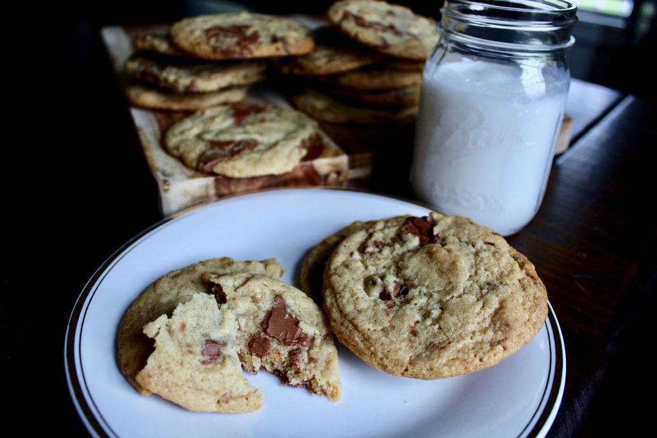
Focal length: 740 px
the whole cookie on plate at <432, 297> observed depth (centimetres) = 31
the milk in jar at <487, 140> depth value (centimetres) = 37
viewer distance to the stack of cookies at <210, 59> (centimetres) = 49
